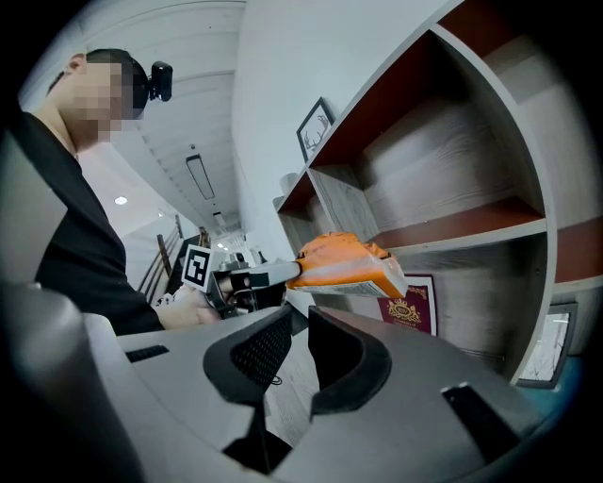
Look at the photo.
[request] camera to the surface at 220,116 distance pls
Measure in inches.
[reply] 51.0 inches
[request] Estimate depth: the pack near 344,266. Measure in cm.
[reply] 15.3 centimeters
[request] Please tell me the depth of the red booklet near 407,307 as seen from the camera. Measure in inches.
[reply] 10.8 inches
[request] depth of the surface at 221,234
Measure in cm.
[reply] 482.9 centimeters
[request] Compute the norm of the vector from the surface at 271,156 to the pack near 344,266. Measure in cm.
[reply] 81.9 centimeters
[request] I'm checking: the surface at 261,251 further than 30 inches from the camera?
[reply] yes
